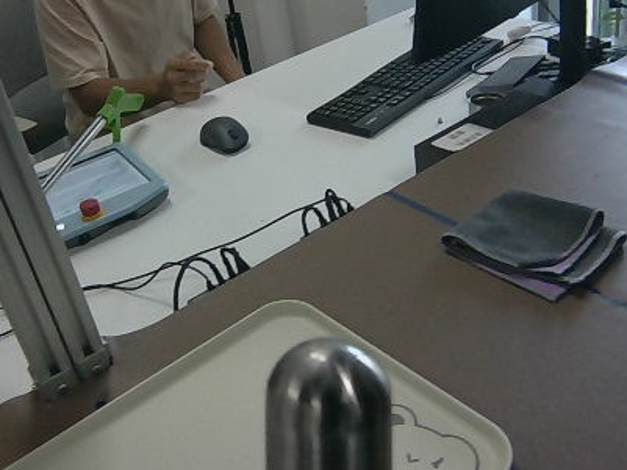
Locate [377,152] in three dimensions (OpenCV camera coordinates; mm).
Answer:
(105, -136, 1191)

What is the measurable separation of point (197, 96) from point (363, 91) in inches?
14.36

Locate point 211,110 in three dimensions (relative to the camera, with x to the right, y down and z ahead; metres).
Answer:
(-0.203, -0.249, 1.430)

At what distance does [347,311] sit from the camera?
696 mm

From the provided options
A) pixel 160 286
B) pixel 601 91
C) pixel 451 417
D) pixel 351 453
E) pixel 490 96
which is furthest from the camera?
pixel 490 96

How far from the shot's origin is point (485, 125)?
1.073m

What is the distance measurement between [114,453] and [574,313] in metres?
0.409

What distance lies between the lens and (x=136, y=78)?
152.5 cm

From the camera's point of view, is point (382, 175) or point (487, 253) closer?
point (487, 253)

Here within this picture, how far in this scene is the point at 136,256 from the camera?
39.41 inches

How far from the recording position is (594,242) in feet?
2.383

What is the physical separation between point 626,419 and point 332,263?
0.314m

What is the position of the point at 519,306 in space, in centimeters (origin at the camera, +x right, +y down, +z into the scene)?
(18.7, 6.5, 67.7)

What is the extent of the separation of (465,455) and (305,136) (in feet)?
2.679

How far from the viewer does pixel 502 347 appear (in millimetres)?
635

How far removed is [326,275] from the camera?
0.749 metres

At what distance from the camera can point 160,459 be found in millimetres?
569

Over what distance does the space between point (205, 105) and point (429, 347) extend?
0.941 metres

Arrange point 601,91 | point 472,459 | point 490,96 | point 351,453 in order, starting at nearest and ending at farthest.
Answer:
point 351,453, point 472,459, point 601,91, point 490,96

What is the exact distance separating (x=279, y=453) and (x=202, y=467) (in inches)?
18.12

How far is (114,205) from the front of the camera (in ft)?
3.551

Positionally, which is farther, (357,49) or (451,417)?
(357,49)

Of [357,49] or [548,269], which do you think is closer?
[548,269]
